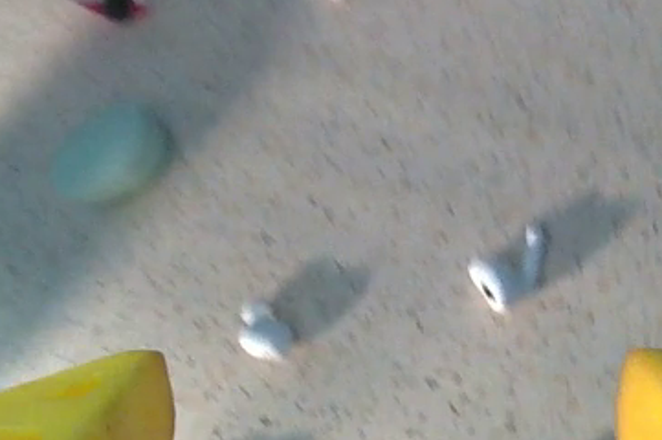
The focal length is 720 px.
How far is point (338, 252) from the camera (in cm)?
29.7
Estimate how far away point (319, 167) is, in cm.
31.8
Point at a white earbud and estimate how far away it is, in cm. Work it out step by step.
Location: (503, 279)
Edge pixels: (481, 290), (546, 251)
Span in the image = √((546 − 481)² + (290 − 251)²) = 76 px
True span ≈ 2.8 cm
Depth = focal length × true span ÷ span in the image = 720 × 2.8 ÷ 76 = 26.5 cm
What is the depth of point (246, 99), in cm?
35.0
